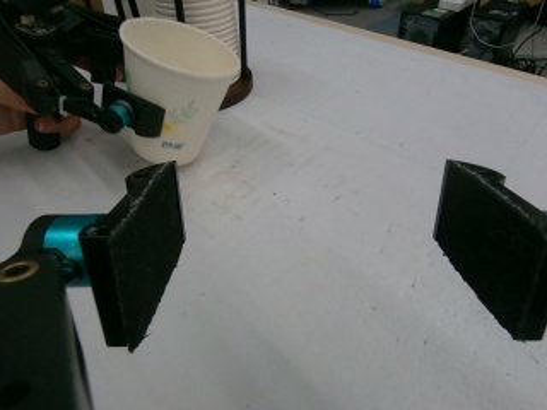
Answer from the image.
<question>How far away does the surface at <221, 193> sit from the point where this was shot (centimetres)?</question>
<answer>27 centimetres</answer>
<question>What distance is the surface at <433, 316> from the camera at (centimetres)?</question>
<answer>19 centimetres</answer>
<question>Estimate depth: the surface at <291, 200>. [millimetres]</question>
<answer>259 millimetres</answer>
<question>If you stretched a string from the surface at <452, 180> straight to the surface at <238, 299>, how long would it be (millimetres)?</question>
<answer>134 millimetres</answer>
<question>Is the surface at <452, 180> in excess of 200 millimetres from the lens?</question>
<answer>No</answer>
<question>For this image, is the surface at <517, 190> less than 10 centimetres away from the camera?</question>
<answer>No</answer>
